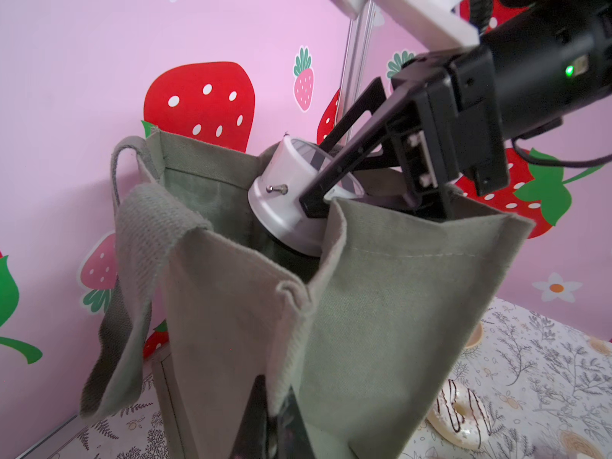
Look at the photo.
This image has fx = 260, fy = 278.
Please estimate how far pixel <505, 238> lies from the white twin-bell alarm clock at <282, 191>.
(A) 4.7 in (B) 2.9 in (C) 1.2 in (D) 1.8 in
(A) 4.7 in
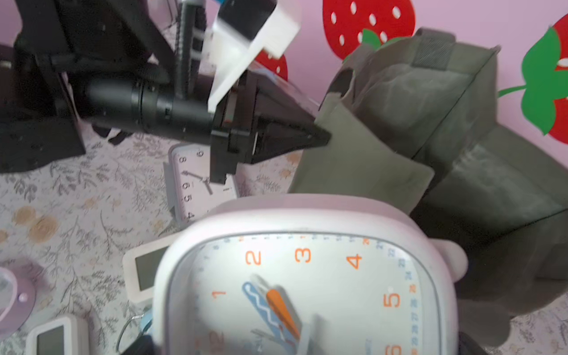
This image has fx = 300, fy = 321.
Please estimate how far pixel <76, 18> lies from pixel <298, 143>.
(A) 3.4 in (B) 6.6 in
(B) 6.6 in
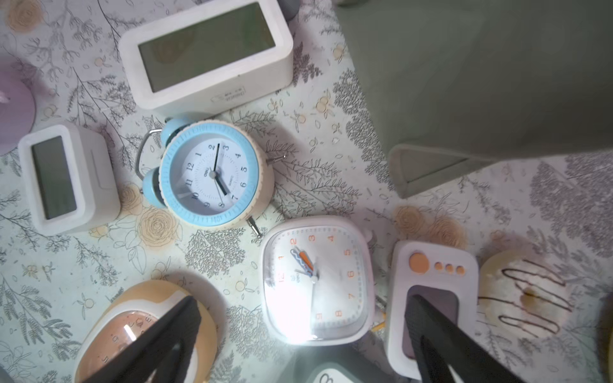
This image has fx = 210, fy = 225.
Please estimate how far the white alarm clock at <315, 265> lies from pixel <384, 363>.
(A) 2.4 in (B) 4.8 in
(B) 4.8 in
